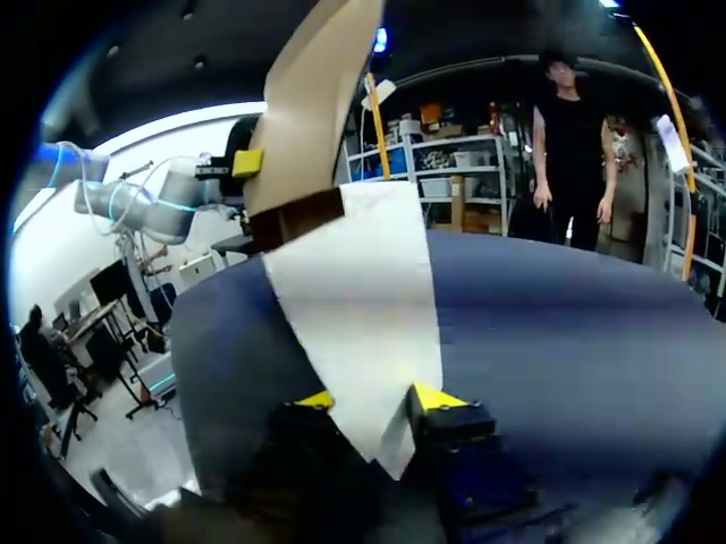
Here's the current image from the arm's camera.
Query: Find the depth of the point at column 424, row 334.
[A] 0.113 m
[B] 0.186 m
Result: A
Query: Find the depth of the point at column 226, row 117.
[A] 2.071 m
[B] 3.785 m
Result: A
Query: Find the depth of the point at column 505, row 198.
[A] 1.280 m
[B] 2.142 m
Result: B
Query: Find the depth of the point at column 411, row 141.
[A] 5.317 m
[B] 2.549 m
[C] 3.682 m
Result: B
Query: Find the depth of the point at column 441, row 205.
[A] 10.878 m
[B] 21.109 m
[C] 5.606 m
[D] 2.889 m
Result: D
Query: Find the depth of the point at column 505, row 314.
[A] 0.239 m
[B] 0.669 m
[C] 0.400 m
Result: A
